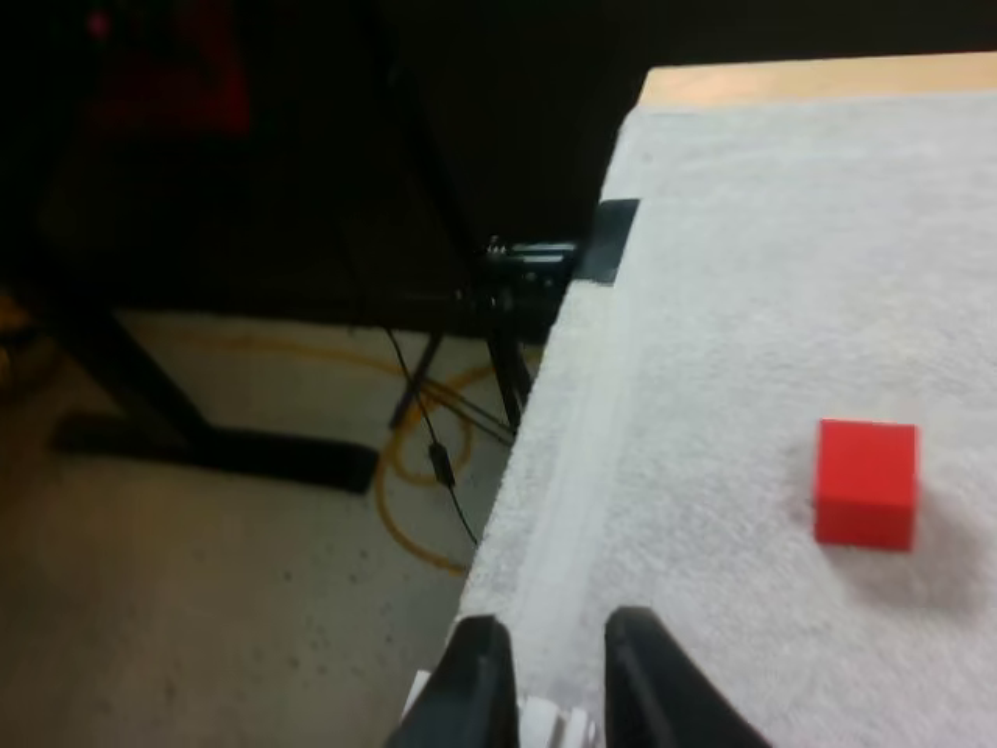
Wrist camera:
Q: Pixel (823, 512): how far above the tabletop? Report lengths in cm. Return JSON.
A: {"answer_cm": 2.8}
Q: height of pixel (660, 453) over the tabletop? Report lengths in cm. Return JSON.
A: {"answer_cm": 0.0}
